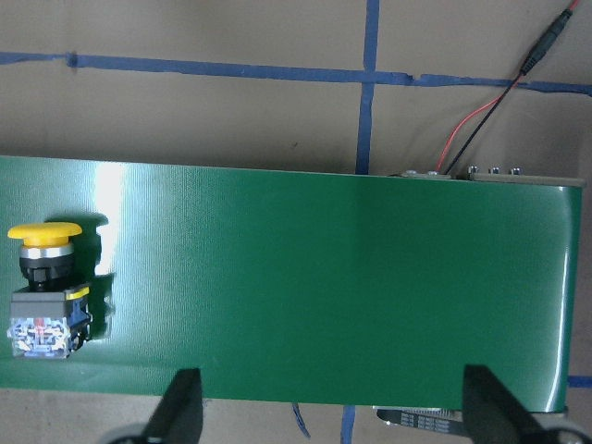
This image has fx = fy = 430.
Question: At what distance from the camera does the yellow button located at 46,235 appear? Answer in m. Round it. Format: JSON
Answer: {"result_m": 0.26}

